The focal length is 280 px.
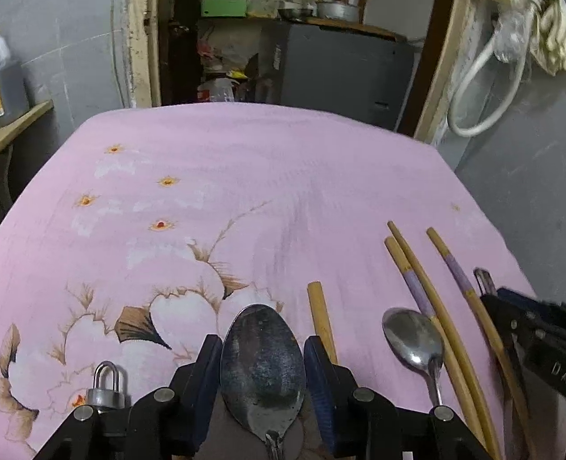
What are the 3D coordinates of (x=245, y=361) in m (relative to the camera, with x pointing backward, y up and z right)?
(-0.098, -0.051, -0.014)

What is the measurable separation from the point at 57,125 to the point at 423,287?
75.1cm

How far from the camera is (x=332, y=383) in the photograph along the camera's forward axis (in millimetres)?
80

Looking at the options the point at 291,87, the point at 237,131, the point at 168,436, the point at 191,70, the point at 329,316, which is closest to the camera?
the point at 168,436

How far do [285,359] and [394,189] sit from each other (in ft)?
0.64

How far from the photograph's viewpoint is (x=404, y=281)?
164mm

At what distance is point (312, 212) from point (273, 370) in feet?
0.39

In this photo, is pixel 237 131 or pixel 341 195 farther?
pixel 237 131

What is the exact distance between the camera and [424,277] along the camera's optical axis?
0.17m

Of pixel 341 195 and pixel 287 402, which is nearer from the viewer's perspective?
pixel 287 402

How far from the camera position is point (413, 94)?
0.67 m

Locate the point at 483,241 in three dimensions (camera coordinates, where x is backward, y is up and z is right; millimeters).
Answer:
(-216, -2, 195)

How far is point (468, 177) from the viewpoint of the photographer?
2.117 ft

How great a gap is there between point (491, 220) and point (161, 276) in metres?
0.74

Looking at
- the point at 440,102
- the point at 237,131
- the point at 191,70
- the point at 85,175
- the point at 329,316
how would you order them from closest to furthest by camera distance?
the point at 329,316 < the point at 85,175 < the point at 237,131 < the point at 440,102 < the point at 191,70

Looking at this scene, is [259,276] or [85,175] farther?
[85,175]

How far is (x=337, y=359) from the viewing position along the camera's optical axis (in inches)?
4.72

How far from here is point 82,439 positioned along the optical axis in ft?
0.14

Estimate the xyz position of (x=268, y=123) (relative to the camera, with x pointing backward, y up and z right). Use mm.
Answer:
(-271, 111, -13)

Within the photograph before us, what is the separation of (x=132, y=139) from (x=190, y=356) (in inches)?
8.26

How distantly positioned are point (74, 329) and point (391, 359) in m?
0.17

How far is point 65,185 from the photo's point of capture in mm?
174

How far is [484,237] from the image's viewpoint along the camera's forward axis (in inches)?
8.73
